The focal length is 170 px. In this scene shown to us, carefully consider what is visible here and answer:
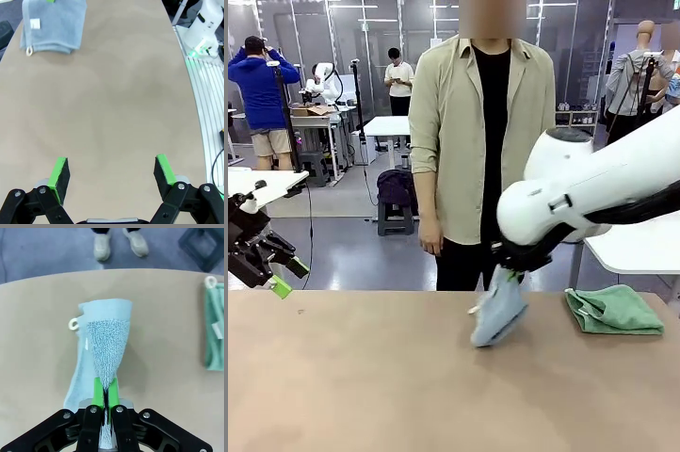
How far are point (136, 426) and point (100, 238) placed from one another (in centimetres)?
128.5

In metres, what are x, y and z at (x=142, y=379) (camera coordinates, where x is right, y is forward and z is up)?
(0.056, 0.296, -0.071)

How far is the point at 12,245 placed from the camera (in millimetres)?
1253

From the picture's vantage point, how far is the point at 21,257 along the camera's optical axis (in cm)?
124.6

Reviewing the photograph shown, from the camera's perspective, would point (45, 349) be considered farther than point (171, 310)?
Yes

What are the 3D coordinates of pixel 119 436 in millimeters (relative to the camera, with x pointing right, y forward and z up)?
(5, 79, -51)

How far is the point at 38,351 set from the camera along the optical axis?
1.023ft

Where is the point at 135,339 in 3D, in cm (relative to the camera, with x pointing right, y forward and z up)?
(4.1, 29.4, 0.0)

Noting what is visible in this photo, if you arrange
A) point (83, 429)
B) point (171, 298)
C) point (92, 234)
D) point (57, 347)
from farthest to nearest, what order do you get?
point (92, 234)
point (57, 347)
point (171, 298)
point (83, 429)

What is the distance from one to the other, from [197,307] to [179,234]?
1.216 metres

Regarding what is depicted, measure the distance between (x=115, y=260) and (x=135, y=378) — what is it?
1.094 m

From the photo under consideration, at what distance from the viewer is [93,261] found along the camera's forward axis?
119.0cm

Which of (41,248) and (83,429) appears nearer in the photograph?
(83,429)

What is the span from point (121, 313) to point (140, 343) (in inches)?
6.41

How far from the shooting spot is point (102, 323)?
0.452 ft

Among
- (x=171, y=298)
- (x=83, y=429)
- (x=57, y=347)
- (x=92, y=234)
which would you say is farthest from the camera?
(x=92, y=234)

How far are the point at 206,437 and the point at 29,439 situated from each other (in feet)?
1.218

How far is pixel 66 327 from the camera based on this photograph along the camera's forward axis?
0.305 meters

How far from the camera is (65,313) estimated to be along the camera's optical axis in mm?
304

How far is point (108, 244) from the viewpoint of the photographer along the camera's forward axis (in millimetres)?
1110

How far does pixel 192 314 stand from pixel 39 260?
1367mm

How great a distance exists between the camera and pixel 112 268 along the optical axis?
1.173 m

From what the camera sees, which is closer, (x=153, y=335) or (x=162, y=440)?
(x=162, y=440)
